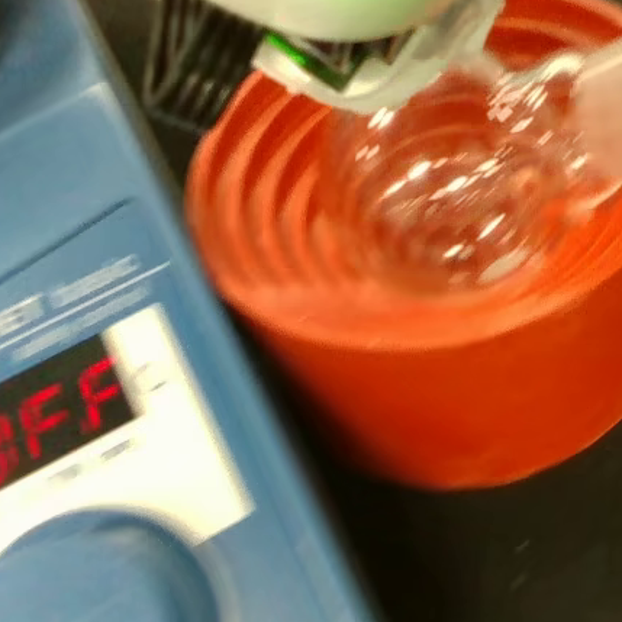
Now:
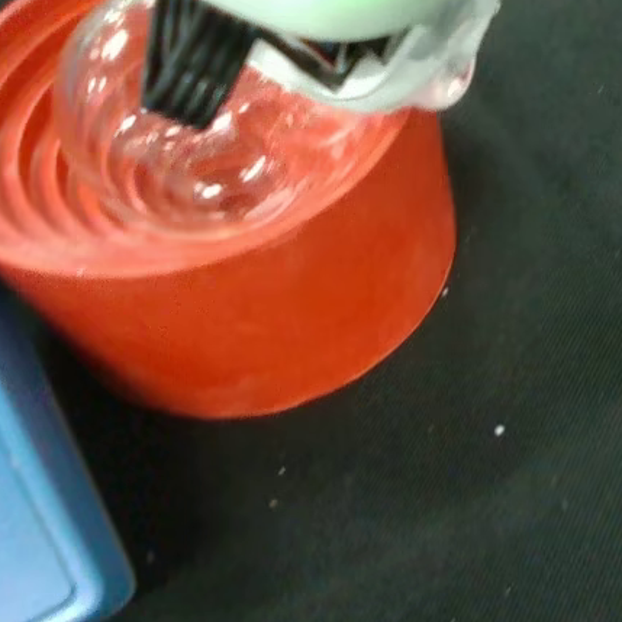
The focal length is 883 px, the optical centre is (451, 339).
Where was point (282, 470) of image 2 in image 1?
[523, 545]
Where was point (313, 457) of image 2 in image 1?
[555, 530]
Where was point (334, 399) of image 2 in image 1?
[568, 468]
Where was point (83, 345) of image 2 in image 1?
[330, 412]
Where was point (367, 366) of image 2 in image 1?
[601, 433]
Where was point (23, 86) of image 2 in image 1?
[260, 147]
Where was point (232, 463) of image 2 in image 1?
[470, 534]
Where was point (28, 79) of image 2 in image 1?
[263, 140]
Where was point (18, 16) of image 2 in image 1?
[251, 77]
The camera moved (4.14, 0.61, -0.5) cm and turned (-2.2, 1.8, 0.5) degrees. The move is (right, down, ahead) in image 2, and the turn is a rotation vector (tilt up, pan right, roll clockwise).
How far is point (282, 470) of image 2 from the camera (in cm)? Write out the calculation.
Match in image 1: (523, 545)
Lens distortion: small
Corrected for the turn = (523, 545) rotated by (2.2, -1.8, -0.5) degrees = (496, 509)
Shift in x = 496 − 282 = 214 px
Pixels from centre = 496 − 451 = 45 px
Depth = (focal length × move right − pixels from centre × move ahead) / shift = (883 × 4.14 − 45 × (-0.5)) / 214 = (3655.62 − (-22.5)) / 214 = 3678.12 / 214 = 17.2 cm
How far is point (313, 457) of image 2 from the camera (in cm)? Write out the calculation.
Match in image 1: (555, 530)
Lens distortion: small
Corrected for the turn = (555, 530) rotated by (2.2, -1.8, -0.5) degrees = (528, 493)
Shift in x = 528 − 313 = 215 px
Pixels from centre = 528 − 451 = 77 px
Depth = (focal length × move right − pixels from centre × move ahead) / shift = (883 × 4.14 − 77 × (-0.5)) / 215 = (3655.62 − (-38.5)) / 215 = 3694.12 / 215 = 17.2 cm
